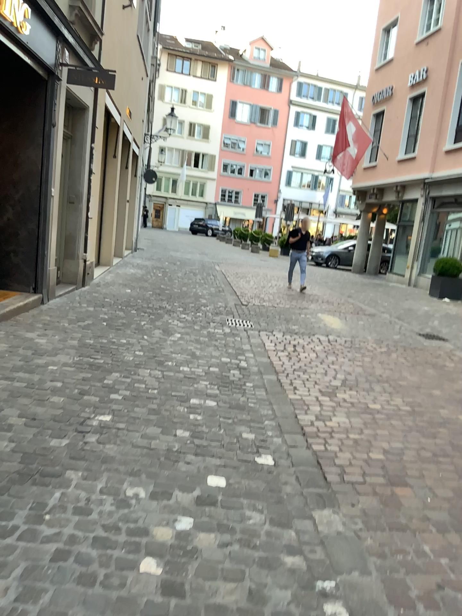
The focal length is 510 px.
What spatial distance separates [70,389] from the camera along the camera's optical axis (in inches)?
139

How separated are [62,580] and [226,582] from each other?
0.58 metres

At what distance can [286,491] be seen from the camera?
2643mm

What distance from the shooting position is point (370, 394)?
14.2 ft

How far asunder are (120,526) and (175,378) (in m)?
2.11

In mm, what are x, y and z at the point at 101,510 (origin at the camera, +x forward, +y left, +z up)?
(2191, 552, -893)

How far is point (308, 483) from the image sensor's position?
9.03 feet

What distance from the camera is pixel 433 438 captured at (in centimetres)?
335

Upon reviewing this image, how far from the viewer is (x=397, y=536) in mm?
2287

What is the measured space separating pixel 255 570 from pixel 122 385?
81.8 inches

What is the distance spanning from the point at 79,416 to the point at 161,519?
3.75 ft

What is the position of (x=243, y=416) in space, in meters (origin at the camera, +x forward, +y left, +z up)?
(3.60, -0.09, -0.81)

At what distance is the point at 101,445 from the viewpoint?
2795mm

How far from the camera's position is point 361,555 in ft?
6.98

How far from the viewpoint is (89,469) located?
99.3 inches

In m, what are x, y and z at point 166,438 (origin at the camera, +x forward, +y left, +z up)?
(3.04, 0.38, -0.81)

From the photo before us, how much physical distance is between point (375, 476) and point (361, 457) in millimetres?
249
